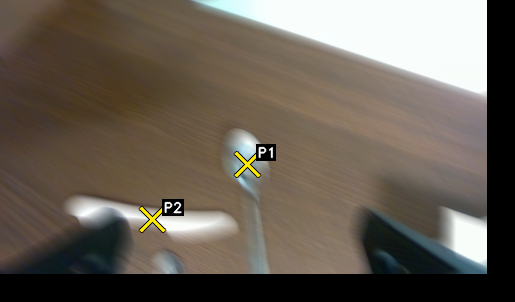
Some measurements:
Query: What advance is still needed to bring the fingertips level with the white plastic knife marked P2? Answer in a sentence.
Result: The fingertips would draw even with the white plastic knife marked P2 after a forward move of 13.7 centimeters.
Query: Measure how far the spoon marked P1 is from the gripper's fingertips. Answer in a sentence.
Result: The distance separating the spoon marked P1 from the fingertips is 20.1 centimeters.
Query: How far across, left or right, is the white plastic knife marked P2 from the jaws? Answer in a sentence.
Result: The left-right offset of the white plastic knife marked P2 with respect to the end effector is 10.3 centimeters left.
